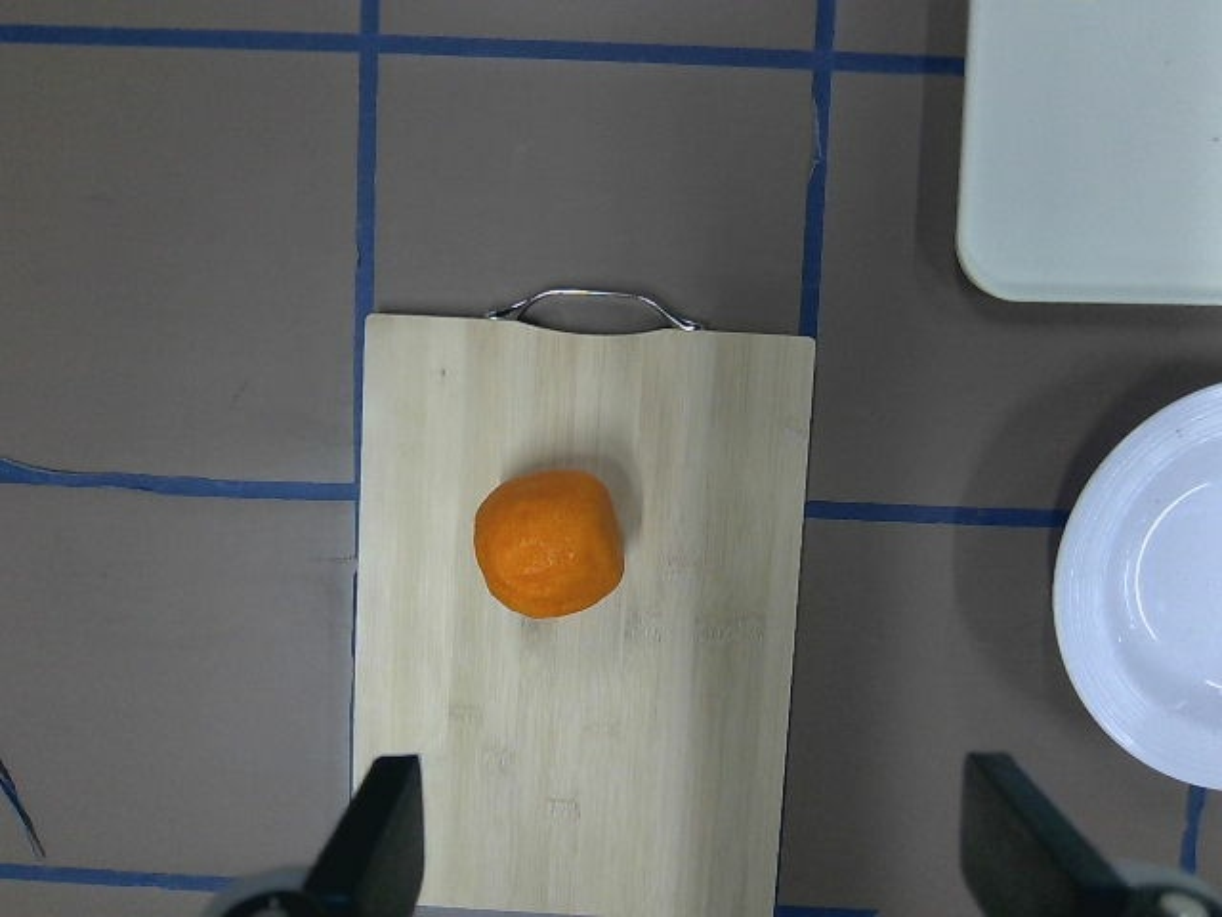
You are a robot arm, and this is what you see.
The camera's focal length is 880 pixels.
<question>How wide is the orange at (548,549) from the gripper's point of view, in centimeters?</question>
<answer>About 7.0 centimeters, judging by the image.</answer>
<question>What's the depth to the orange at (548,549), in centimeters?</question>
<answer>About 42.2 centimeters from the camera.</answer>
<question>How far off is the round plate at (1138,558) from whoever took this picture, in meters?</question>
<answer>Approximately 0.485 meters.</answer>
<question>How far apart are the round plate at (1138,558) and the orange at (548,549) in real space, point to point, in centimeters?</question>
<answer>approx 32.6 centimeters</answer>
